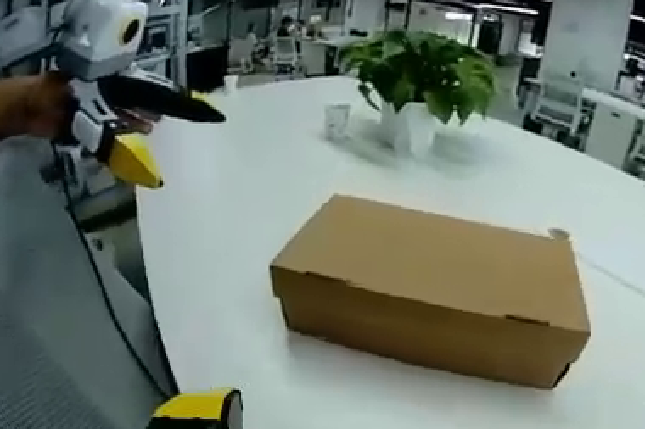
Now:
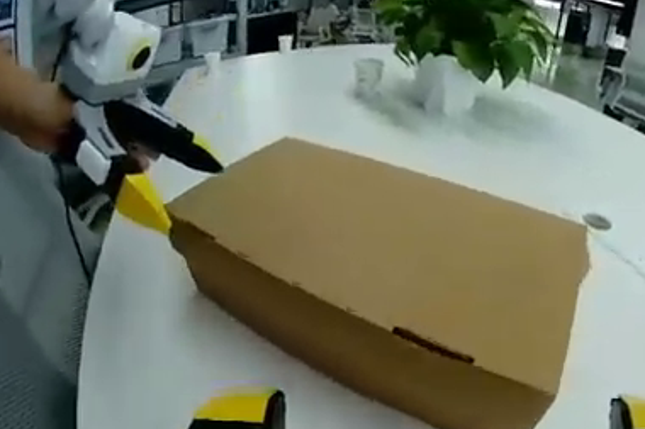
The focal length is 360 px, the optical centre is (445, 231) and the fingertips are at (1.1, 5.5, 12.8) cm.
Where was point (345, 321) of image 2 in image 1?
[445, 316]
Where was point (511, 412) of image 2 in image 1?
[562, 353]
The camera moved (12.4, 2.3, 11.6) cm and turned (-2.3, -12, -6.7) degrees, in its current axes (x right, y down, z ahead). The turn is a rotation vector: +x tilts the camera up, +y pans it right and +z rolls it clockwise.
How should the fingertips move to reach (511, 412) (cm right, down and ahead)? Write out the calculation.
In image 1: (562, 353)
Lens distortion: too large to triangulate
Depth: about 16.1 cm
Right of the camera: about 3.3 cm
Down from the camera: about 9.1 cm
From the fingertips = (right, down, depth) - fingertips = (3.3, 9.1, 16.1) - (1.1, 5.5, 12.8) = (2.2, 3.6, 3.3) cm
Would the fingertips close on that exact spot? no
